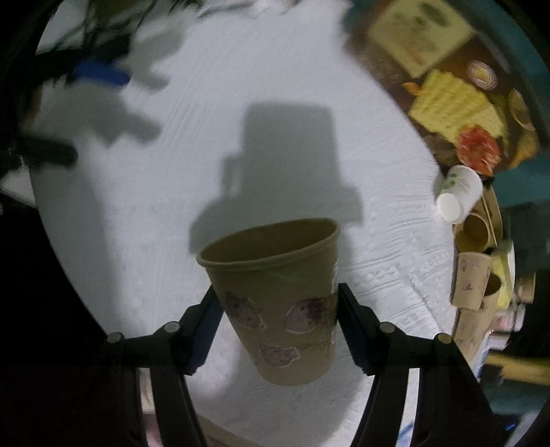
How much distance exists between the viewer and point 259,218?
0.605 feet

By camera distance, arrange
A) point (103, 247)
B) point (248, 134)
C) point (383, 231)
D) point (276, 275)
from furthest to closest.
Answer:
point (383, 231), point (248, 134), point (103, 247), point (276, 275)

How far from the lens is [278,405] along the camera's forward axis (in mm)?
166

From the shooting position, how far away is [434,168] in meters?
0.28

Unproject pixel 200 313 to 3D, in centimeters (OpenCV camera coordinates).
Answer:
(-3.5, 3.8, 8.7)

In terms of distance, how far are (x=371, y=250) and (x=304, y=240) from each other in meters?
0.12

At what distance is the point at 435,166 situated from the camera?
0.29m

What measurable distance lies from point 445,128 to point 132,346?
1.430 feet

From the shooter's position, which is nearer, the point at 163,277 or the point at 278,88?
the point at 163,277

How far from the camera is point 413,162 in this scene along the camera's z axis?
0.867 feet

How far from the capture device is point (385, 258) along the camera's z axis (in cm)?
22.2

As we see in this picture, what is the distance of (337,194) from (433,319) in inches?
10.19

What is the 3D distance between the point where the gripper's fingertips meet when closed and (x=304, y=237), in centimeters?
3.6

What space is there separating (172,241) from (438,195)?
0.36 meters

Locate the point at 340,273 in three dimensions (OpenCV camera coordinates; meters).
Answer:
(0.063, 0.043, 0.202)

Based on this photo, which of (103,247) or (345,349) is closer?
(103,247)

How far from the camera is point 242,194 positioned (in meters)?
0.18

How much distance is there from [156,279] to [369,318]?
158 millimetres

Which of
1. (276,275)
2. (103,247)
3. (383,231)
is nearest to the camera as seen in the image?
(276,275)

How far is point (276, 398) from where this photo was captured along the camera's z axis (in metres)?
0.17

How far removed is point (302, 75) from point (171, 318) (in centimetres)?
31.3

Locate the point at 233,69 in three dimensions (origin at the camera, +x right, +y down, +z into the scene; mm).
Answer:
(-52, -192, 194)

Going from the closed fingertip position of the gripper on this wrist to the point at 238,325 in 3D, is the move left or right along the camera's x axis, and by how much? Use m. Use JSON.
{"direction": "left", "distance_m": 0.021}

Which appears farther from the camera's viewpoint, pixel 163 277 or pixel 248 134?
pixel 248 134

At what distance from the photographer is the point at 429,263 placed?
249mm

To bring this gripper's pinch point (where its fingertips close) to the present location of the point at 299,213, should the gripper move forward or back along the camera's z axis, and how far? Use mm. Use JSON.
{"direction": "forward", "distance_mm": 68}

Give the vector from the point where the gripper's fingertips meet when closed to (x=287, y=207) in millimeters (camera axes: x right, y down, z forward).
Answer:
(8, -57, 64)
